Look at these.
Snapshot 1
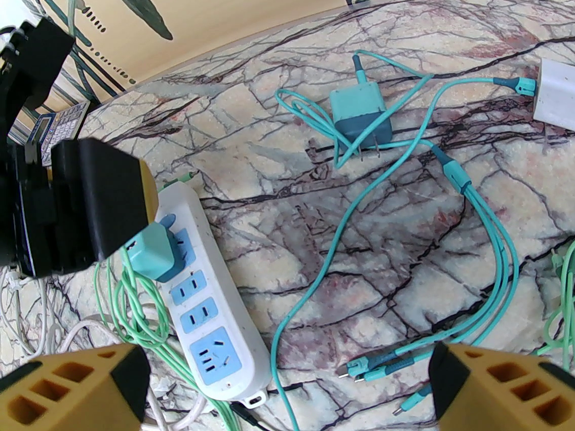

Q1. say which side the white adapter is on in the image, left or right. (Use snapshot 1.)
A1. right

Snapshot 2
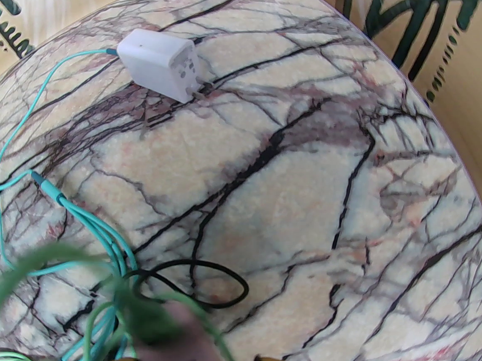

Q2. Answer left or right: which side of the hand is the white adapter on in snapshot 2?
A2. left

